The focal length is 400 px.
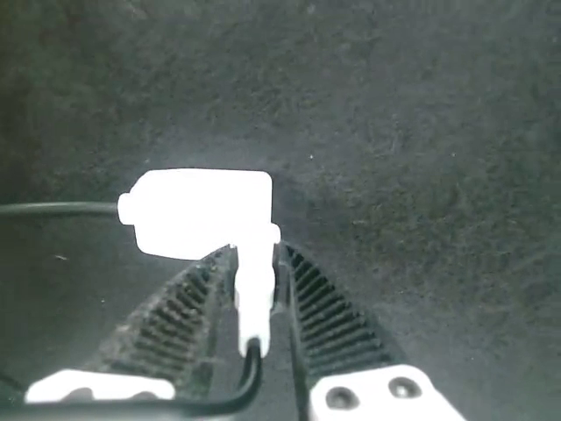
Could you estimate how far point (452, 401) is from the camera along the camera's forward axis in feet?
0.655

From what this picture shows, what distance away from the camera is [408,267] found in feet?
0.536

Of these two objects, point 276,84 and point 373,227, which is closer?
point 276,84

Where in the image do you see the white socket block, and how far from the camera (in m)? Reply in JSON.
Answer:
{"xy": [197, 211], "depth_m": 0.142}

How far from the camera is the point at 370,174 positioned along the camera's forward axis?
0.475 feet

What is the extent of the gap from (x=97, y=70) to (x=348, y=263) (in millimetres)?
119

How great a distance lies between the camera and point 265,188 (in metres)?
0.140

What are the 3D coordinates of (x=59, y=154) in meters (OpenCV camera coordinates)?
(-0.084, -0.019, 0.155)

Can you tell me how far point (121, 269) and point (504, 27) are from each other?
0.169 metres

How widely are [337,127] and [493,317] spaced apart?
0.367 feet

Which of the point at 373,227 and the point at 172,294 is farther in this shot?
the point at 373,227

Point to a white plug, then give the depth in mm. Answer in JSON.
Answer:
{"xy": [255, 294], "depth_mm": 118}

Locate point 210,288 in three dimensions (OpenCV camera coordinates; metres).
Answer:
(-0.017, 0.023, 0.107)

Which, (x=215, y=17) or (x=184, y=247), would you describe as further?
(x=184, y=247)

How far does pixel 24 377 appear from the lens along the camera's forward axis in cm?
21.1

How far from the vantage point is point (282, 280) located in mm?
117

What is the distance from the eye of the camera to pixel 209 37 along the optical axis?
0.426 feet

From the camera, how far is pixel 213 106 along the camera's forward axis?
0.140 metres
